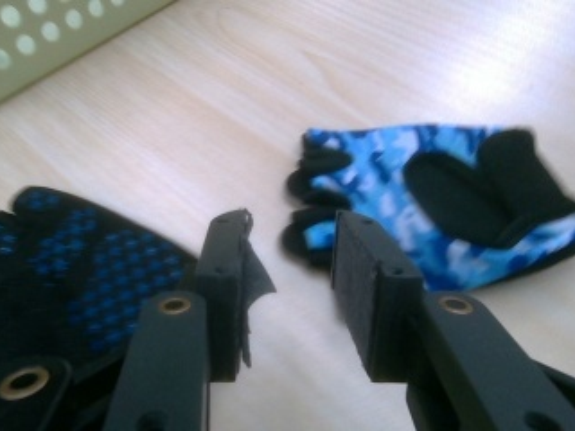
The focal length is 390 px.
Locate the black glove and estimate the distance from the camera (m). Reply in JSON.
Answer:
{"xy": [45, 277], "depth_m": 0.143}

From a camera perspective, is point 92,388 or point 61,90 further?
point 61,90

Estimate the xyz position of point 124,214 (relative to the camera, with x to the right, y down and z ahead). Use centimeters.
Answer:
(-7.3, 0.0, 16.9)

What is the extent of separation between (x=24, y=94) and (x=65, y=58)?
0.031 meters

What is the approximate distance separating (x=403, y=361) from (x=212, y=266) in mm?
41

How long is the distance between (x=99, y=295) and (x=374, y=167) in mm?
125

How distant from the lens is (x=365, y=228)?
93mm

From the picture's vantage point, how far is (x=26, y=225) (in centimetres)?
15.2

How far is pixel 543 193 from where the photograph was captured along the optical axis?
163mm

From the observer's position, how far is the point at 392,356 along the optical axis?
0.254 feet

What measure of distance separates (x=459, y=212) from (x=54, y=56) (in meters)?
0.223

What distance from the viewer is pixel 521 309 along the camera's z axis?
160 mm

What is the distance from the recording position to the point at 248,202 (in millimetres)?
178

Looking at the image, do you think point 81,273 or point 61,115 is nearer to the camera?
point 81,273

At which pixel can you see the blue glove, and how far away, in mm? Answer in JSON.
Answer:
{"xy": [448, 207], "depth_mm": 166}

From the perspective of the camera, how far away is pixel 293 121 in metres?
0.206

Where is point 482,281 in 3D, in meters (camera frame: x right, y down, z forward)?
(0.070, 0.024, 0.146)

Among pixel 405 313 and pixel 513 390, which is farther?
pixel 405 313

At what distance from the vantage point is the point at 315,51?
0.784 feet
